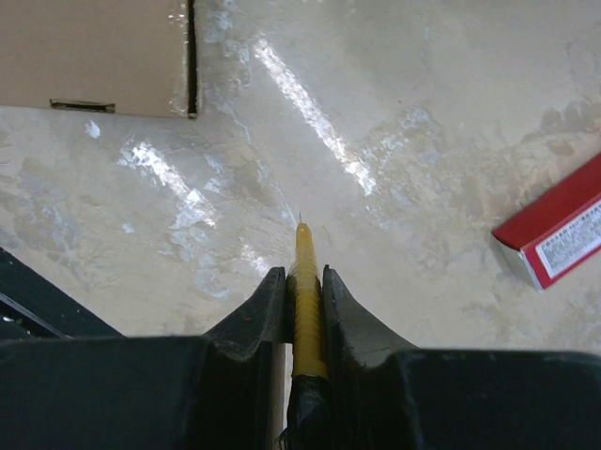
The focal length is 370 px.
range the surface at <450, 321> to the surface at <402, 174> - 15.3 cm
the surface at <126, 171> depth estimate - 25.5 cm
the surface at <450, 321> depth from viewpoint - 34.6 cm
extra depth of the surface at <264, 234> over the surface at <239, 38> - 4.7 cm
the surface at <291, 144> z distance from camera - 26.8 cm
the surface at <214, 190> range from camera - 27.0 cm
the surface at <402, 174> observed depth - 29.0 cm
